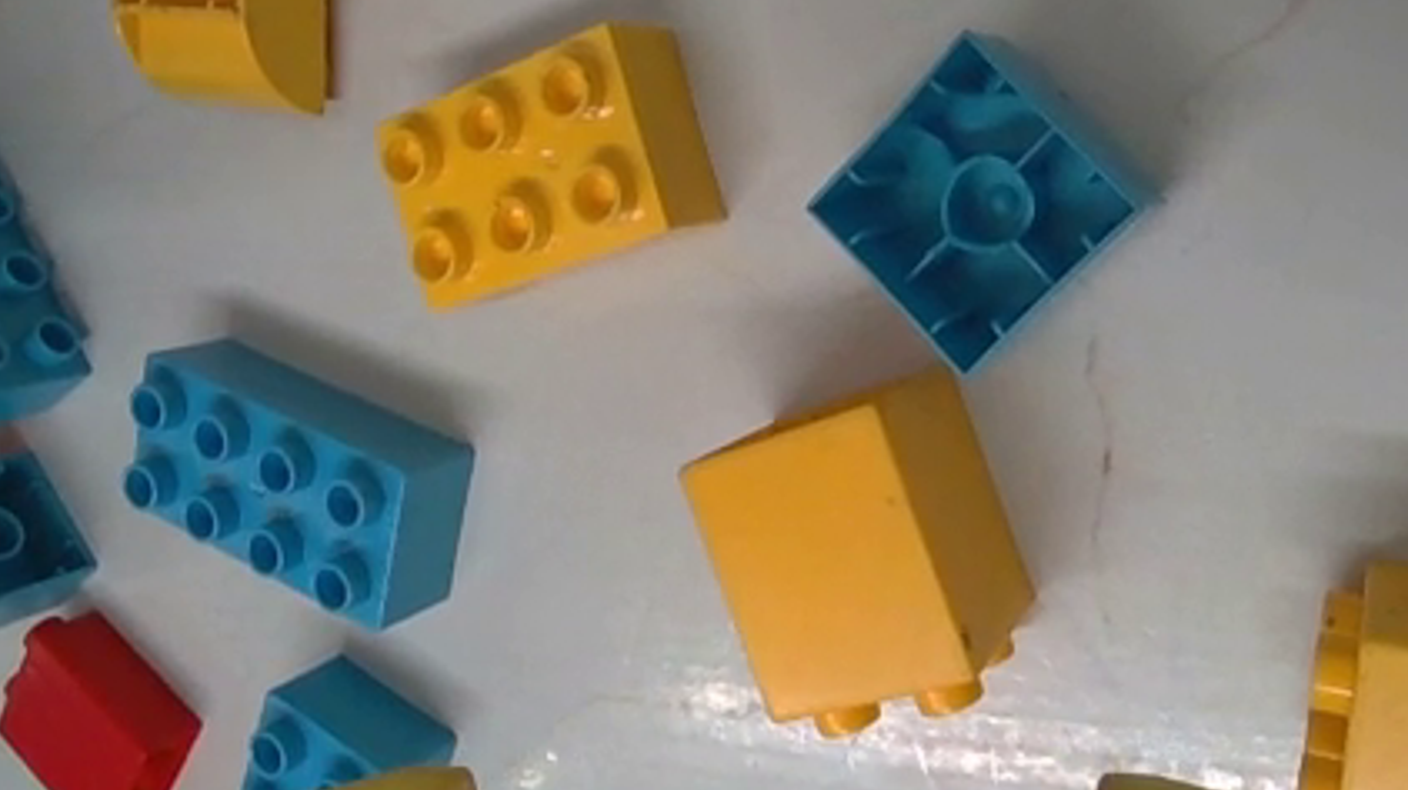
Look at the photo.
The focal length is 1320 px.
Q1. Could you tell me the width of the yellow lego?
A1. 4.2 cm.

